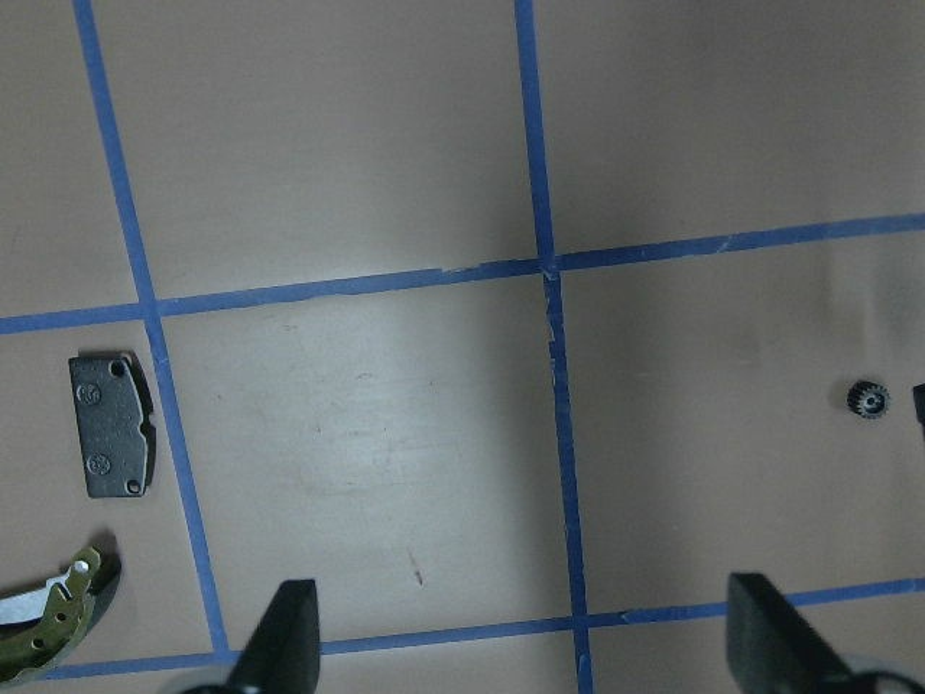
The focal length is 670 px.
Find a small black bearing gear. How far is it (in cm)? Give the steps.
Pixel: (869, 398)
Endpoints: (848, 393), (888, 407)
Apparent size = √((888 − 848)² + (407 − 393)²) = 42 px
Real size ≈ 2.6 cm
Distance from the camera = focal length × real size ÷ apparent size = 670 × 2.6 ÷ 42 = 41.5 cm
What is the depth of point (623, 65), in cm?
37.3
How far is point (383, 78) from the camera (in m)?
0.375
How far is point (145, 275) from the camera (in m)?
0.398
